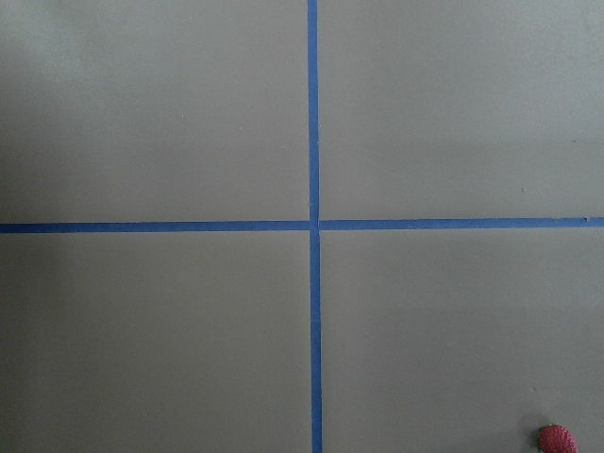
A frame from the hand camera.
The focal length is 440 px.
Is the spot at (241, 197) less than 80 centimetres out from the lens?
a: No b: Yes
b
Could you estimate how far the spot at (7, 109) is from the camera?
a: 28.0 centimetres b: 118.0 centimetres c: 45.2 centimetres d: 73.1 centimetres
c
Give the 3D distance separating the spot at (559, 332) and the spot at (132, 161).
a: 45.2 centimetres b: 25.0 centimetres
a
Could you tell me how far apart the spot at (278, 398) and the spot at (7, 109) really are?
a: 25.1 centimetres b: 40.4 centimetres
b
Please estimate how far the spot at (241, 197) lies from the spot at (86, 358).
a: 21.8 centimetres b: 10.3 centimetres
a
At what distance from the camera does the spot at (132, 161) appear?
a: 76.1 centimetres b: 222.9 centimetres c: 130.2 centimetres d: 44.5 centimetres
d
What depth would a depth sensor at the camera report for the spot at (226, 79)?
a: 13.0 centimetres b: 45.0 centimetres c: 24.2 centimetres
b
